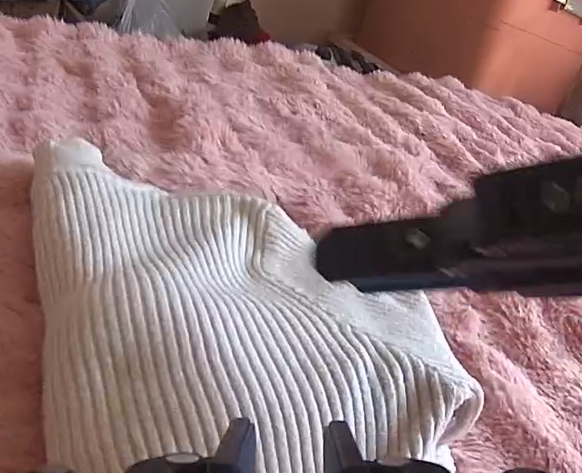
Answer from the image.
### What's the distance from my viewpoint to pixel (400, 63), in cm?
153.7 centimeters

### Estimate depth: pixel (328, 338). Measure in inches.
10.3 inches

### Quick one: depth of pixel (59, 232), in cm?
29.2 centimeters

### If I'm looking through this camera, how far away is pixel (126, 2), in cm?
135.3 centimeters

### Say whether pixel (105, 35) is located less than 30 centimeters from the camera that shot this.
no

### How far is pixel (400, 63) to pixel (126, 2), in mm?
716 millimeters

